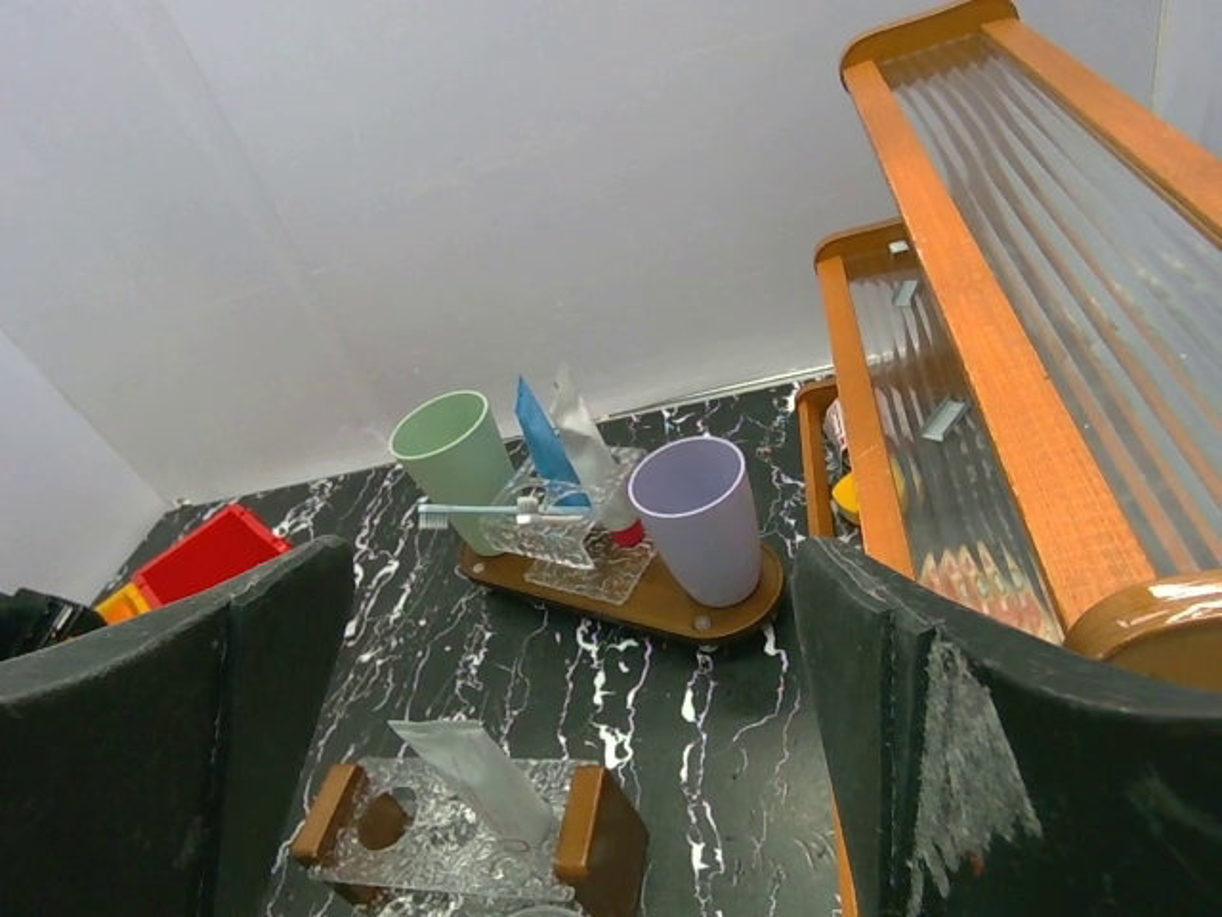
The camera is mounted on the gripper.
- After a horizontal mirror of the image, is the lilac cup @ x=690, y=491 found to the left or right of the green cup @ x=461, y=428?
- Left
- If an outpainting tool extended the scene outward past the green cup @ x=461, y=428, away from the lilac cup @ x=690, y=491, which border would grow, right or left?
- Left
